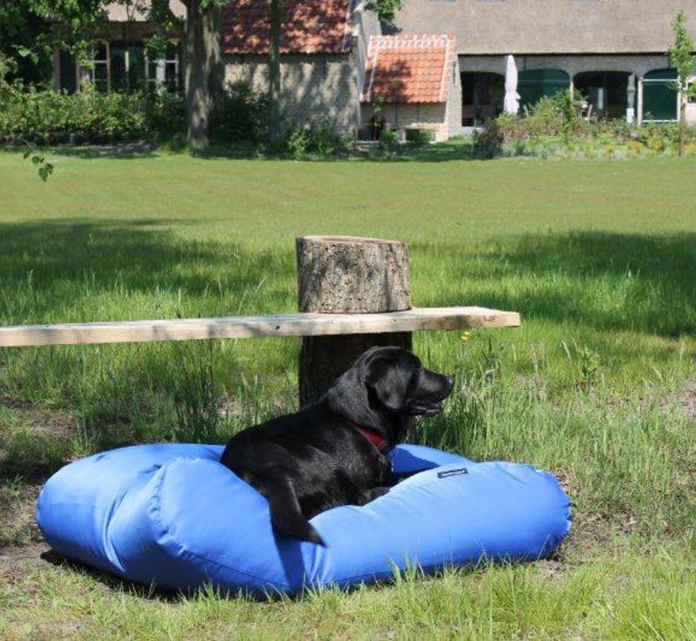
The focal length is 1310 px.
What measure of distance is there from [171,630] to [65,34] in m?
6.84

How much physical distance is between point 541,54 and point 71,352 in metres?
52.4

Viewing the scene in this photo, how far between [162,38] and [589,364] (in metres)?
38.5

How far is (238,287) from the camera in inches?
443

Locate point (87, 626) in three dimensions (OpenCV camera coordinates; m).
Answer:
(-0.86, 1.01, 4.33)

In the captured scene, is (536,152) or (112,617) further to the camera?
(536,152)

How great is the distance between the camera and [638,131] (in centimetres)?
4519

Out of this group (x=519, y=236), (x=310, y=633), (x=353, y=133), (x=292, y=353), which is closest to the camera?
(x=310, y=633)

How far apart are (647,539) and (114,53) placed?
4806 cm

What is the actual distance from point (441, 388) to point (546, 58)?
54973 mm

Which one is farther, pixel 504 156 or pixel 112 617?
pixel 504 156

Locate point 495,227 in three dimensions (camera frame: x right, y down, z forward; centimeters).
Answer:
(212, -134, 1888)

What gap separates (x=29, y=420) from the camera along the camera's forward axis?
7.31m

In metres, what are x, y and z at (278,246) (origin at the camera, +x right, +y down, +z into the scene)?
(-0.79, -0.84, 14.85)

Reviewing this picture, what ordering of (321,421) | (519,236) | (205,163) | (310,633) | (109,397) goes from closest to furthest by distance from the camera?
(310,633), (321,421), (109,397), (519,236), (205,163)

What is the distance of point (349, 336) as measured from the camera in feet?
20.5

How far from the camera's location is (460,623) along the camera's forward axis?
4.19 metres

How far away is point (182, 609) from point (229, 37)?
44127 mm

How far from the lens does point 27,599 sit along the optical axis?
4637 millimetres

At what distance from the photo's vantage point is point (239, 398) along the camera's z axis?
7430mm

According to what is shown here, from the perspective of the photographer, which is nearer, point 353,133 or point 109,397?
point 109,397

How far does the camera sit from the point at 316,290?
6.19 metres

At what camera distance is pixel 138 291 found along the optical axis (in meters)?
10.6
